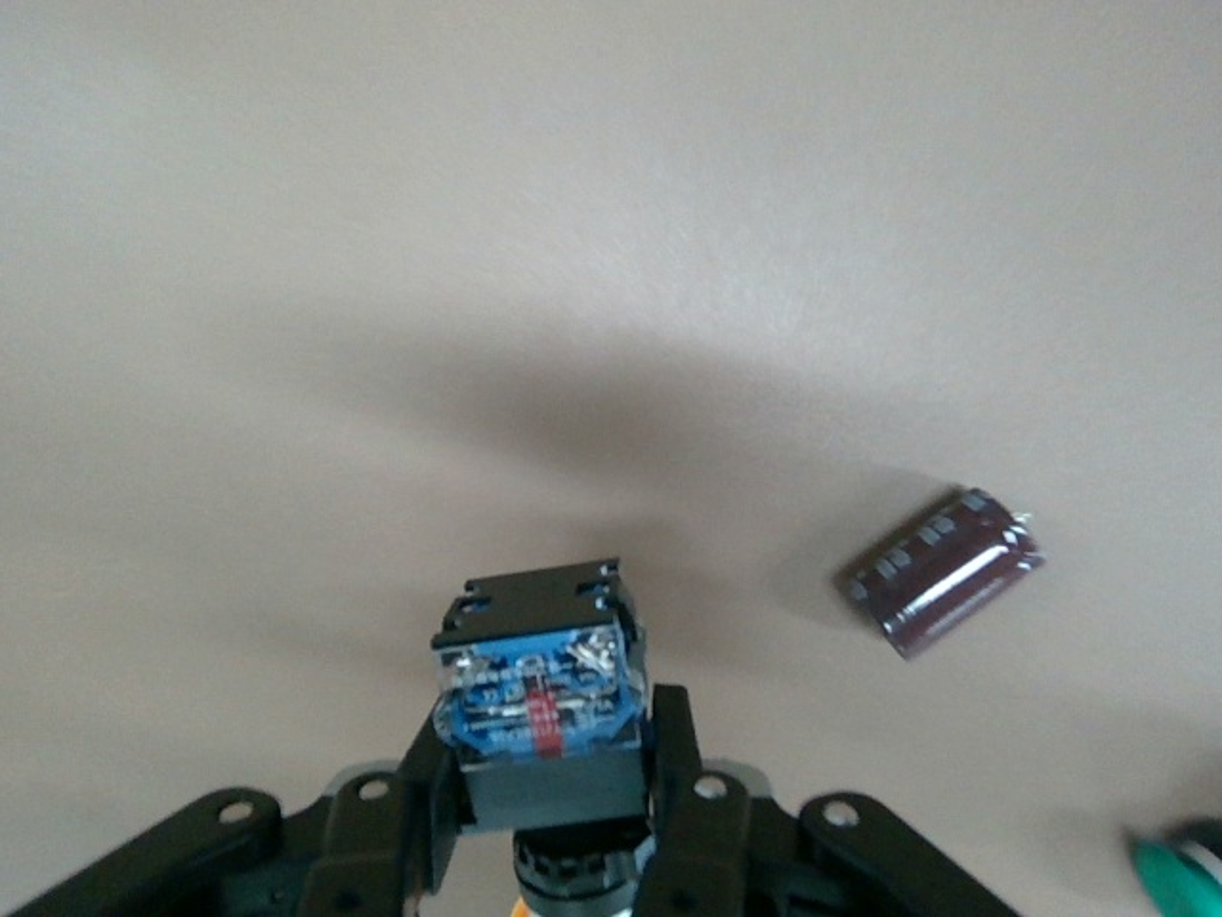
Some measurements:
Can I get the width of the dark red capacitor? 3.1 cm
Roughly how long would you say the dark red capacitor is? 5.0 cm
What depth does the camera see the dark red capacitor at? 21.9 cm
